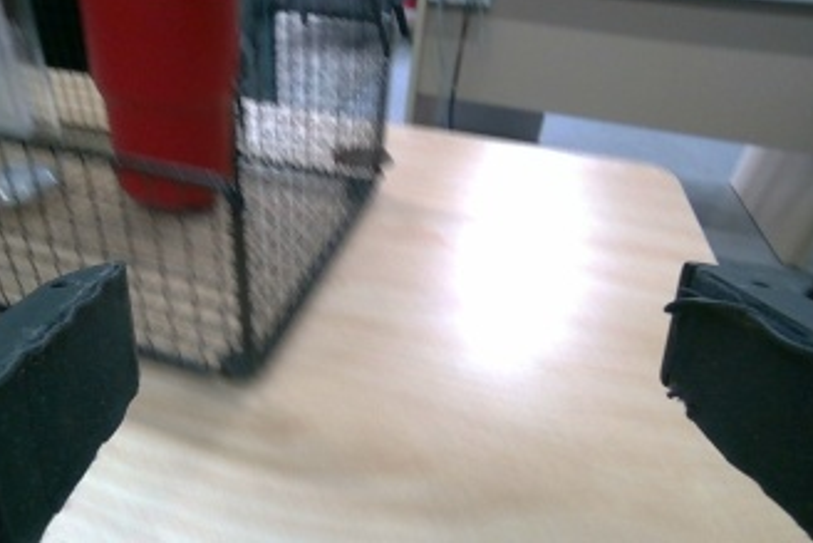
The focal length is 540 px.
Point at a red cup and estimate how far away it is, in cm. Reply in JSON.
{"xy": [159, 1], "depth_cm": 26.4}
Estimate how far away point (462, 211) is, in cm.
36.7
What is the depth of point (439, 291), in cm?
29.3
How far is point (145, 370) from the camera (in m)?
0.24
